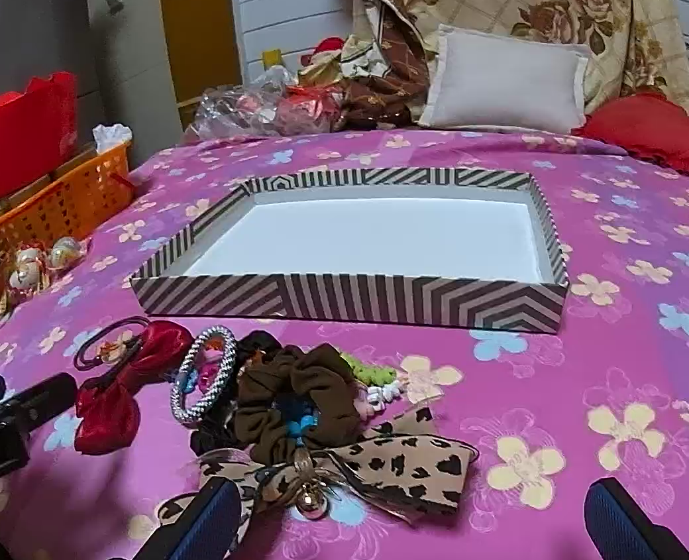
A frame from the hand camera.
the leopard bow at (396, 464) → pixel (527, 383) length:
10.1 centimeters
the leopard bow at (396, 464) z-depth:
14.3 centimeters
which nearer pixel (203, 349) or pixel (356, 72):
pixel (203, 349)
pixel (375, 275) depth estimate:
24.4 centimeters
